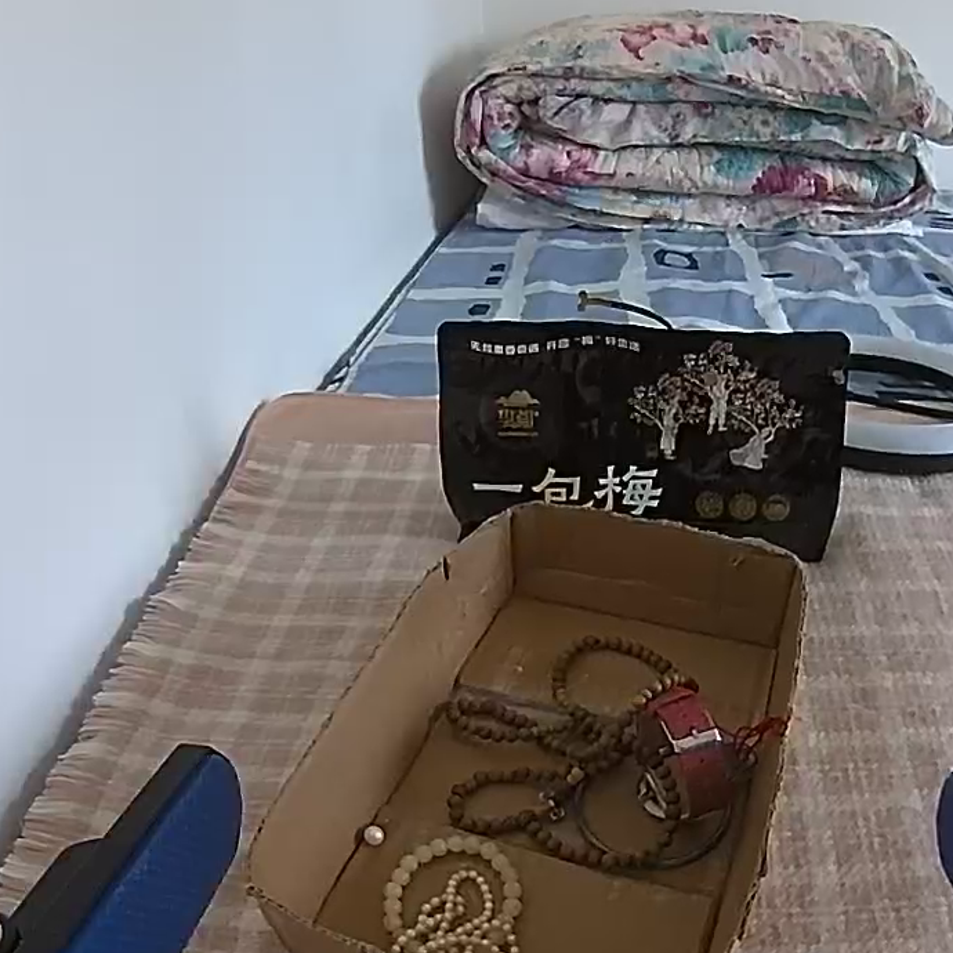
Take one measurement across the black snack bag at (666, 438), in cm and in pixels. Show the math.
Actual span ≈ 23.9 cm
Opposite edges: (439, 426), (847, 448)
Span in pixels = √((847 − 439)² + (448 − 426)²) = 409 px
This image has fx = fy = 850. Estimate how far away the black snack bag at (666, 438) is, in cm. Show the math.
Depth = focal length × actual span ÷ span in pixels = 850 × 23.9 ÷ 409 = 49.7 cm
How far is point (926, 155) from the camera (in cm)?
114.2
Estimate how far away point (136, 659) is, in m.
0.44
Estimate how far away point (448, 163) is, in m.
1.30
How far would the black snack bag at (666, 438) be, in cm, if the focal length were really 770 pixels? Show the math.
Depth = focal length × actual span ÷ span in pixels = 770 × 23.9 ÷ 409 = 45.0 cm
